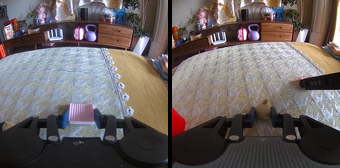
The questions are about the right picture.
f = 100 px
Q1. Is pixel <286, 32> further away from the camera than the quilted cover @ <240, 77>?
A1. Yep

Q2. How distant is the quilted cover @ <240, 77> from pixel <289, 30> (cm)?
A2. 142.1

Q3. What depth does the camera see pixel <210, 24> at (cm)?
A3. 133.4

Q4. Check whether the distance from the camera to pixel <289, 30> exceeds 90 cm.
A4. Yep

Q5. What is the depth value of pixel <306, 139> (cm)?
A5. 5.0

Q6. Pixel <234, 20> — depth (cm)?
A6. 133.5

